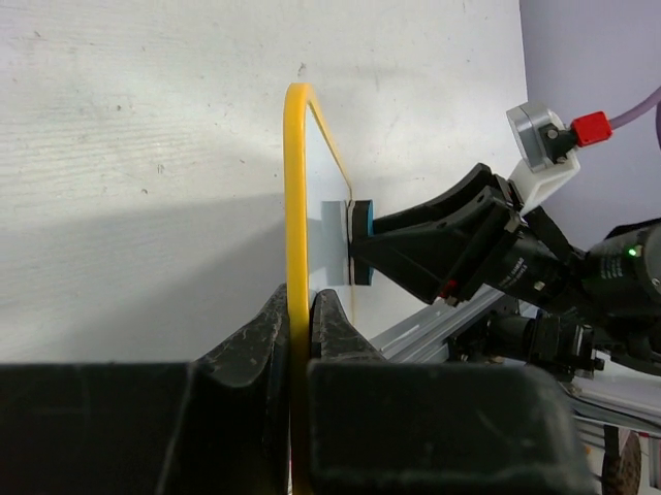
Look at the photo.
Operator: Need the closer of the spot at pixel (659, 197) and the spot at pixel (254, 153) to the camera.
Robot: the spot at pixel (254, 153)
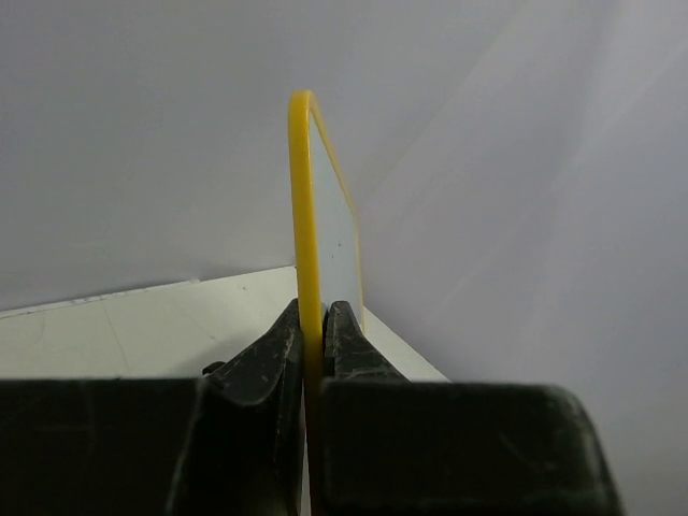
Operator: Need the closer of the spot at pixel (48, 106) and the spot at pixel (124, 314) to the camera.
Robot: the spot at pixel (48, 106)
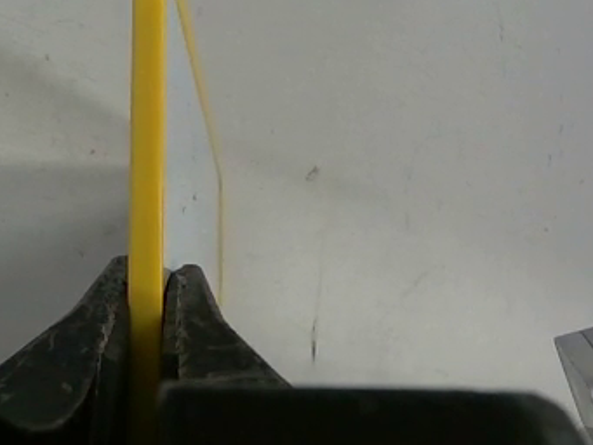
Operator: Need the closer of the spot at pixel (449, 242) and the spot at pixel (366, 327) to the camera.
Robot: the spot at pixel (366, 327)
